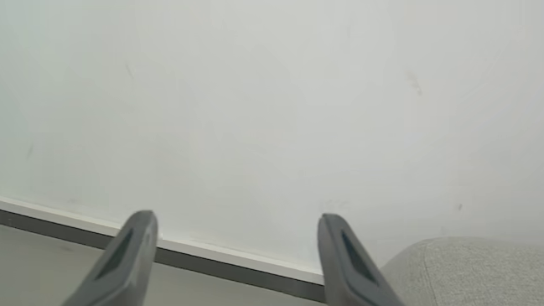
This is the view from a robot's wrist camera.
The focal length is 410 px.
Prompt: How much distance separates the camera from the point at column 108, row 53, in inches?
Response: 25.6 inches

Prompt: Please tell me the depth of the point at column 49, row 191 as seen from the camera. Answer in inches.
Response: 30.4 inches

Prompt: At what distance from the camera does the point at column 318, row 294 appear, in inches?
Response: 30.3 inches

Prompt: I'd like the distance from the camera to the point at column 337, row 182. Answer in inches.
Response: 26.8 inches

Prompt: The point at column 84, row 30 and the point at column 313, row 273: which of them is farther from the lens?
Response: the point at column 313, row 273

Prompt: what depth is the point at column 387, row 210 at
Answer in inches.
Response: 27.1 inches

